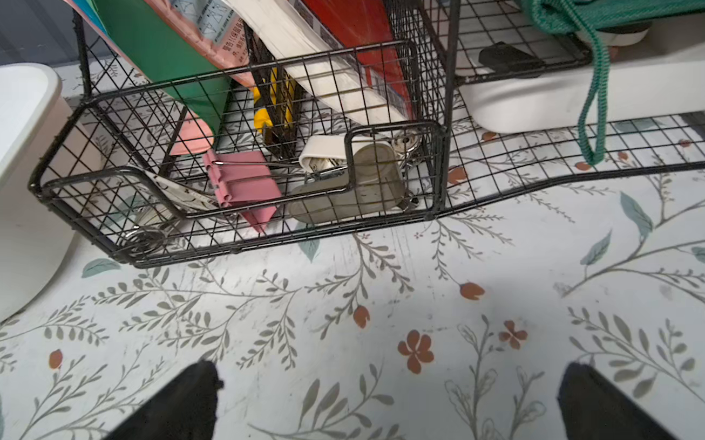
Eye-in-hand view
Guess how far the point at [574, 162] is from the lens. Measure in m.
Roughly 0.219 m.
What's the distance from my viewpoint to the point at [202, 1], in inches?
Roughly 10.9 in.
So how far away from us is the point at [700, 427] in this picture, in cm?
Roughly 14.0 cm.
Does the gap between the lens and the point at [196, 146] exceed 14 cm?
Yep.
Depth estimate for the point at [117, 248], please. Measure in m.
Roughly 0.216 m.
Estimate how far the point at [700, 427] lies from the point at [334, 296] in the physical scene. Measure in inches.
Roughly 6.5 in.
